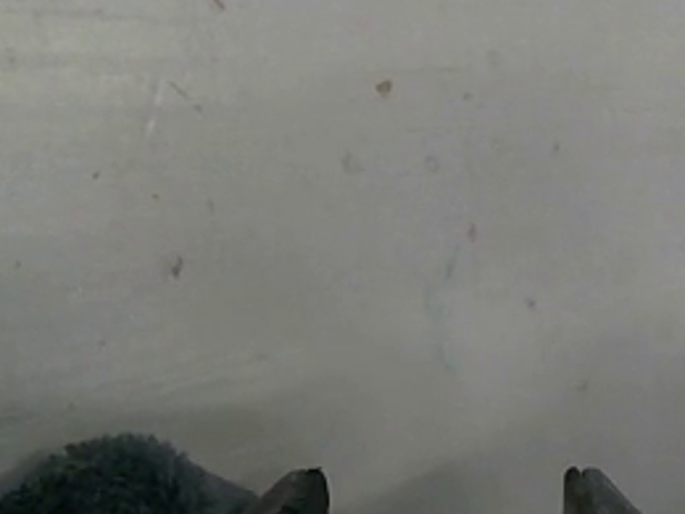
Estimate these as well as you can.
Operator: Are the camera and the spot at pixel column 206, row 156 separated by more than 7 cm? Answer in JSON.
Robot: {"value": true}
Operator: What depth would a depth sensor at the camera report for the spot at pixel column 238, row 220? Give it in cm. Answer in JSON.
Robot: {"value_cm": 16.0}
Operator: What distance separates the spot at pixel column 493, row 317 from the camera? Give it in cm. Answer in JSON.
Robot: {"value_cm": 19.3}
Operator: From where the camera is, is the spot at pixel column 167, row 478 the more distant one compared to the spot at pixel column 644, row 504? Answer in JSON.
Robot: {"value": false}
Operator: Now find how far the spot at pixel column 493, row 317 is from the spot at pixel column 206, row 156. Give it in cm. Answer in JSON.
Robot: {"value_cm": 6.5}
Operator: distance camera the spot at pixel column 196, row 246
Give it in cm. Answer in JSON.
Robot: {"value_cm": 15.6}
